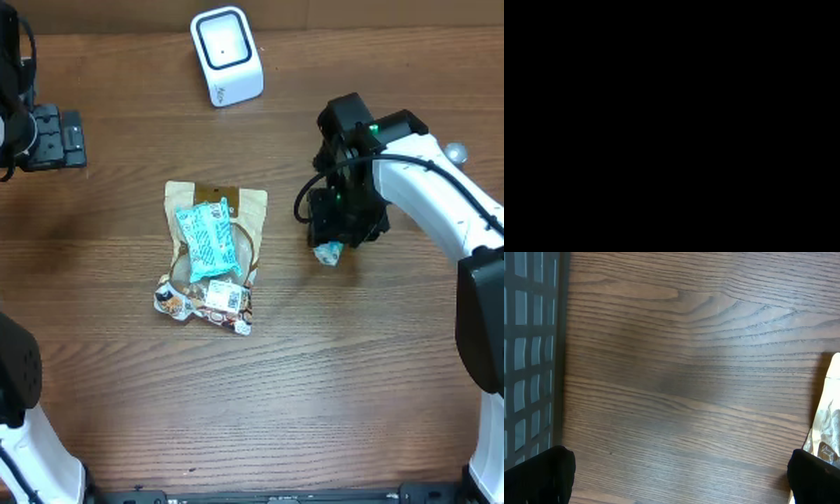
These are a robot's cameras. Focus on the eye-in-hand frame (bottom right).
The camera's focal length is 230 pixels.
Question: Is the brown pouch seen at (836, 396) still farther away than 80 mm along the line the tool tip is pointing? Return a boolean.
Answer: true

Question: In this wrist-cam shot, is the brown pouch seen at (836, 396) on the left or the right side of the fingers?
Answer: right

